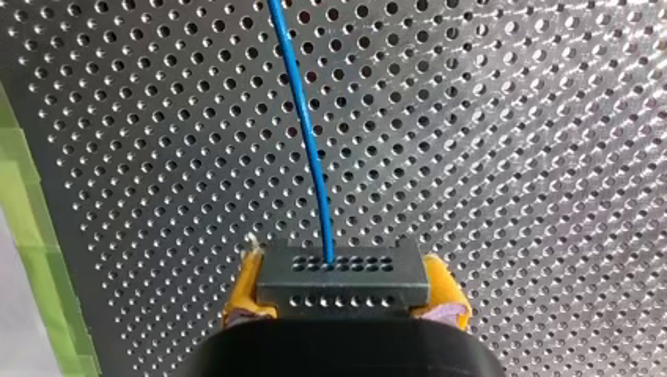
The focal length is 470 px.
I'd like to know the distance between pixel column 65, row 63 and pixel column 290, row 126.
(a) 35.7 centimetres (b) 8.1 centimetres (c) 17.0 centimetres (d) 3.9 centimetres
c

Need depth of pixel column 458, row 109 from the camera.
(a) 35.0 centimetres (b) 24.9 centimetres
a

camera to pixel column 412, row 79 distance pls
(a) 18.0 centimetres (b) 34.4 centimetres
b

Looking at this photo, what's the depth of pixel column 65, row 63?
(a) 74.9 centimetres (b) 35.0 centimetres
b

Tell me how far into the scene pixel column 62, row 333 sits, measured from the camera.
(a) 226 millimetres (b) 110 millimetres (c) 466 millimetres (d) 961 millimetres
c

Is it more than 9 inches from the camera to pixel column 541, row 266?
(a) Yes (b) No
a

